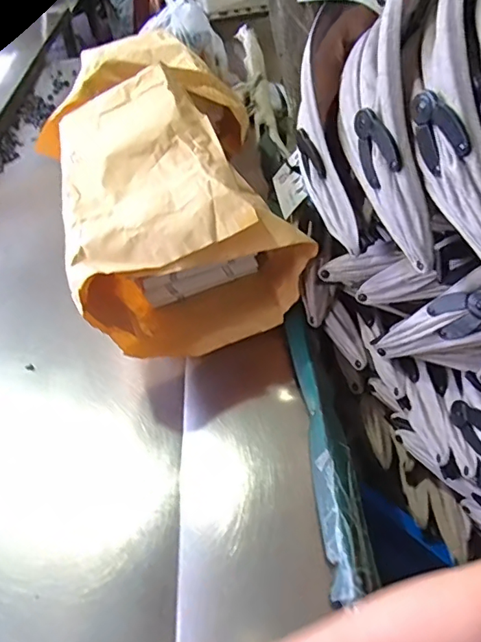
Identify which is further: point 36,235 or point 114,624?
point 36,235

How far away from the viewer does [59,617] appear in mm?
576

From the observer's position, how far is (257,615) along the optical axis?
58.5 cm

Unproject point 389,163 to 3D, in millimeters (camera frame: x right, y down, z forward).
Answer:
(174, -185, 573)

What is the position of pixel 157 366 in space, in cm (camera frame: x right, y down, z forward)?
(-13.8, 7.5, 82.0)

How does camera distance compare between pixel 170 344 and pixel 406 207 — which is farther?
pixel 170 344

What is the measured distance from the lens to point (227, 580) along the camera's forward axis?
0.60 meters

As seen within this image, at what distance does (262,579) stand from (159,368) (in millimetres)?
358

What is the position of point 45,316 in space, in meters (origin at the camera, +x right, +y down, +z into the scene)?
(-0.375, -0.009, 0.942)

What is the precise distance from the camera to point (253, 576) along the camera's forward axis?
60.7cm

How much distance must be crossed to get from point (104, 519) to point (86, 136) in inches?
24.37

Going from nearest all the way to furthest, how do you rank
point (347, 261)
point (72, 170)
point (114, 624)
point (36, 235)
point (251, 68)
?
point (114, 624) < point (347, 261) < point (72, 170) < point (36, 235) < point (251, 68)

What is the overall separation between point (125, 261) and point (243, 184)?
22.4 cm

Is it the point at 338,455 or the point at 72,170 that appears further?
the point at 72,170

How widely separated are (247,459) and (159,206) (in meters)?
0.39

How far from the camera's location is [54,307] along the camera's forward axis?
37.52 inches

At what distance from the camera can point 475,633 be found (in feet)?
1.10

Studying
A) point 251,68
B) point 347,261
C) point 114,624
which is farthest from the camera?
point 251,68

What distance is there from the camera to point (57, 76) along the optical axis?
1741 millimetres

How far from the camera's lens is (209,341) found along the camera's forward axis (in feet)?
2.76

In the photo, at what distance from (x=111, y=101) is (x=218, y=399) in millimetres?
568

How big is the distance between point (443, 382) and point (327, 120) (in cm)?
40.8

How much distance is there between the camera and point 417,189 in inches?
22.26
